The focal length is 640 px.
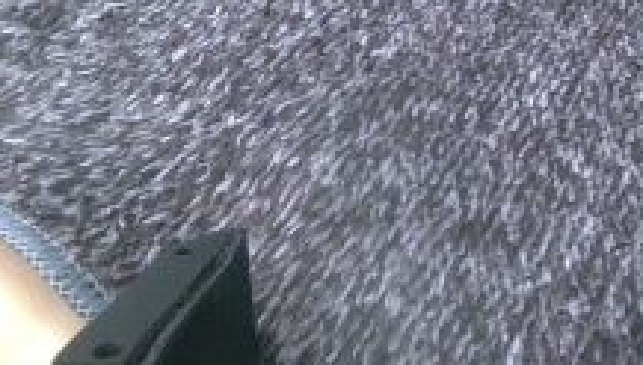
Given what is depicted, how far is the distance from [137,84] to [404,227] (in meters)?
0.069

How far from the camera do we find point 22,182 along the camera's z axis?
0.404 feet

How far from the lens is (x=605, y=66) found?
133 millimetres

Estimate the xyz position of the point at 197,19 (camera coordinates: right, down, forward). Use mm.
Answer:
(-28, -38, 160)

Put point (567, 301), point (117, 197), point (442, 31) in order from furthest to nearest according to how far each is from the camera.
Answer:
point (442, 31) → point (117, 197) → point (567, 301)

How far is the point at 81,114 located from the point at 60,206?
2.7 cm

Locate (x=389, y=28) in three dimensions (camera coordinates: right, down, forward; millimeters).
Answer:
(16, -36, 152)

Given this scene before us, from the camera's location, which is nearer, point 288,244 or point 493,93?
point 288,244

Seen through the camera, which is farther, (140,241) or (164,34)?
(164,34)

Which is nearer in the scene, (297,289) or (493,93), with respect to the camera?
(297,289)

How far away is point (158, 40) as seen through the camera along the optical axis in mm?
154

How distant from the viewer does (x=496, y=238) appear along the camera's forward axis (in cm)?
10.1

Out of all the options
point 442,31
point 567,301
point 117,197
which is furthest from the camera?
point 442,31

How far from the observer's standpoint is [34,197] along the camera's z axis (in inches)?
4.73

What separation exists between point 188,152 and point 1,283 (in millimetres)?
38

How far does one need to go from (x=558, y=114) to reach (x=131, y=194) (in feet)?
0.268

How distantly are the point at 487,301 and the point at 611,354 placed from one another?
0.065 ft

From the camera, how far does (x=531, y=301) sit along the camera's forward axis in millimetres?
94

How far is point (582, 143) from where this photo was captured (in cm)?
11.6

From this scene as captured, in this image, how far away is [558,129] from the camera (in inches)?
4.74

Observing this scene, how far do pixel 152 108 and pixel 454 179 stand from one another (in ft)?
0.208

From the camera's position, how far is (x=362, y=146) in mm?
123

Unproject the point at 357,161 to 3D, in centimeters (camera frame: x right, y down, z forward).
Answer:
(0.7, -0.4, 12.0)
